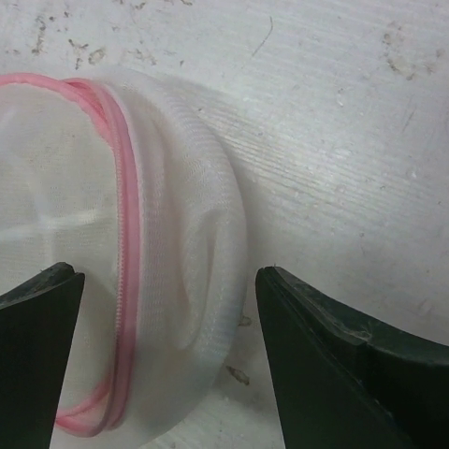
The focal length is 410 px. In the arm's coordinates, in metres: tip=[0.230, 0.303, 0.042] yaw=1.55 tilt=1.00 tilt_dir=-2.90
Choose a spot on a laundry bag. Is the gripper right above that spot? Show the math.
Laundry bag: pixel (41, 170)
Spot straight below the gripper: (185, 271)
Gap right in the picture ≈ -0.059 m
Gap up in the picture ≈ 0.043 m
Picture right, in the arm's axes = (cos(yaw), sin(yaw)) = (cos(1.55), sin(1.55)) = (0.021, 1.000)
Picture up, in the arm's axes = (-sin(yaw), cos(yaw)) = (-1.000, 0.021)
Move = gap right × picture right + gap up × picture up = -0.059 × (0.021, 1.000) + 0.043 × (-1.000, 0.021) = (-0.044, -0.058) m
Target = tip + move = (0.230, 0.303) + (-0.044, -0.058) = (0.186, 0.245) m
Distance to move = √((-0.044)² + (-0.058)²) = 0.073 m
Lined up (within 0.02 m)? 0.073 ≥ 0.02, so no
